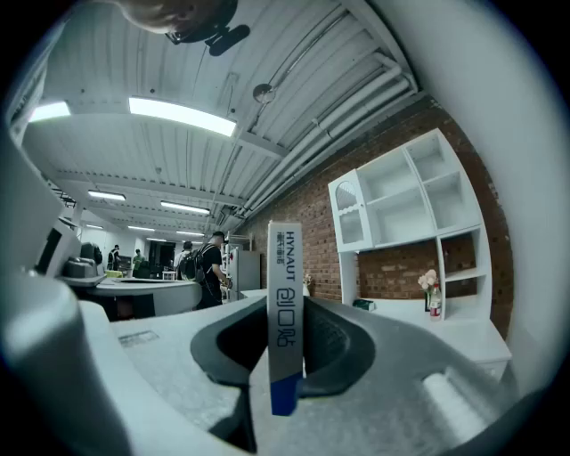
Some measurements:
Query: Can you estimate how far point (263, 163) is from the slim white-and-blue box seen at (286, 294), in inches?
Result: Roughly 98.1 inches.
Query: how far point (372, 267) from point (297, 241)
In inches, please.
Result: I get 51.8 inches.
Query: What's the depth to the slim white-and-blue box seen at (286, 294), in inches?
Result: Depth: 3.4 inches.
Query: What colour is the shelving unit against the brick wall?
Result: The shelving unit is white.
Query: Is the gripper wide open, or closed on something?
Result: Closed on something
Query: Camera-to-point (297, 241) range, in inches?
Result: Roughly 3.8 inches from the viewpoint.
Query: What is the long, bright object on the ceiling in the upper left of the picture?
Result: It is a ceiling light.
